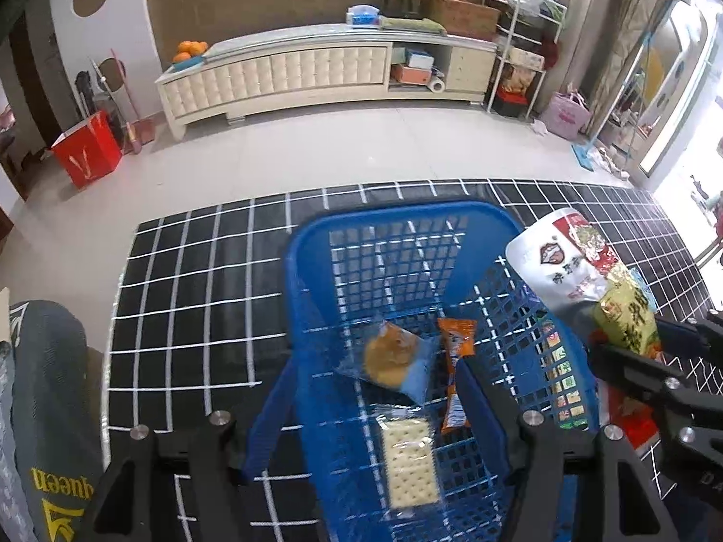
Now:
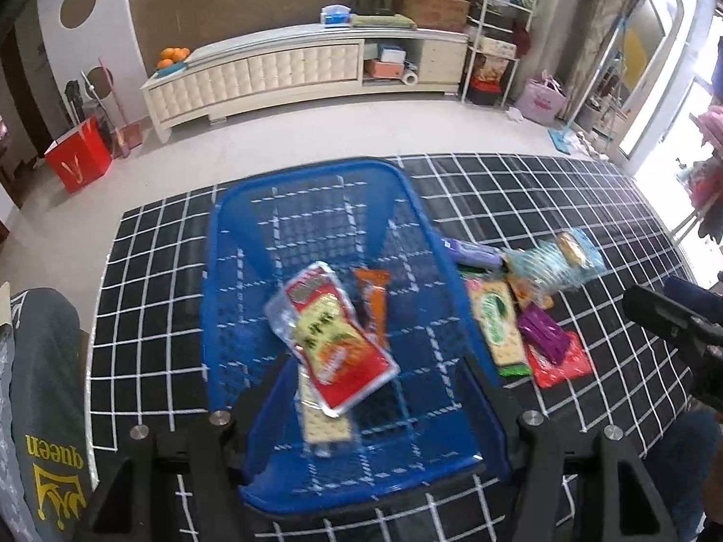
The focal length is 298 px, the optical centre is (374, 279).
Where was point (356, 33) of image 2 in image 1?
[384, 36]
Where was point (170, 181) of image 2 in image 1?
[186, 182]
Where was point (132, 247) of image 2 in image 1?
[152, 267]
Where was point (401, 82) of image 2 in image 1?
[428, 89]
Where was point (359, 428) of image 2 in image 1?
[444, 491]
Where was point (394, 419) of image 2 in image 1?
[477, 479]
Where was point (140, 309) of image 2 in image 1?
[166, 349]
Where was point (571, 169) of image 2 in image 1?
[617, 199]
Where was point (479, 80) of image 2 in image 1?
[506, 91]
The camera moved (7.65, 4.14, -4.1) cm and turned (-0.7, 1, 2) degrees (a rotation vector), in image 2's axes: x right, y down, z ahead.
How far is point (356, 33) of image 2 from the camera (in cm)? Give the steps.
Same point in image 1: (384, 36)
Lens distortion: too large to triangulate
Depth ≈ 102.5 cm
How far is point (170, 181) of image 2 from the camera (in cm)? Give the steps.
Same point in image 1: (186, 182)
Lens distortion: too large to triangulate
Depth ≈ 102.4 cm
